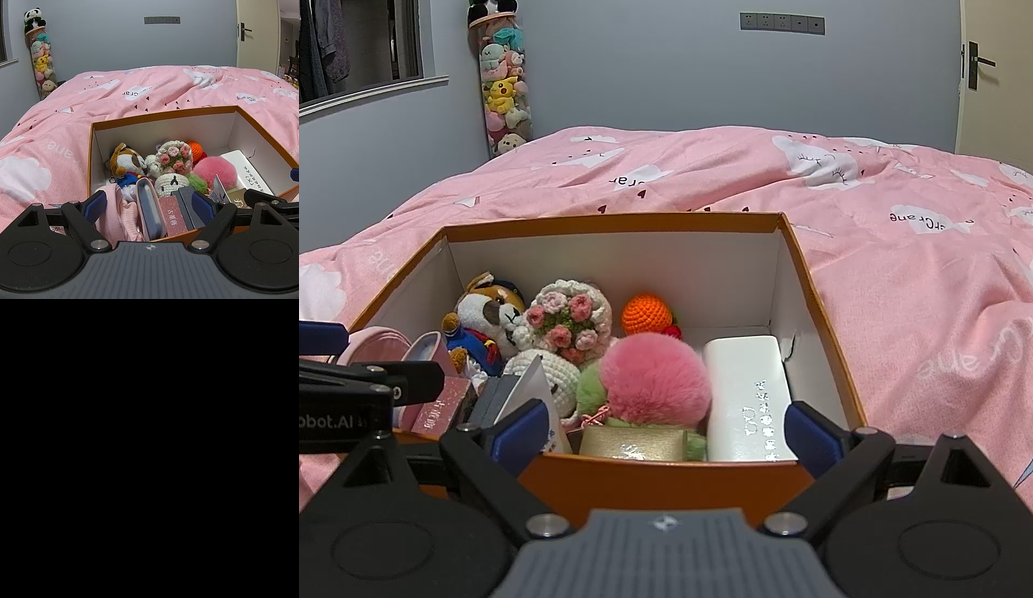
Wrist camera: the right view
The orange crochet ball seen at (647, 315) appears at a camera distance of 327 mm.
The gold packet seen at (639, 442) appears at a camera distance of 212 mm.
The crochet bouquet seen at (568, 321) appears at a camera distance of 285 mm.
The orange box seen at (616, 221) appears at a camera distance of 319 mm.
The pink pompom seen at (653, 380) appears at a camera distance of 248 mm.
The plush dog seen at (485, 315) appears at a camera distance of 301 mm.
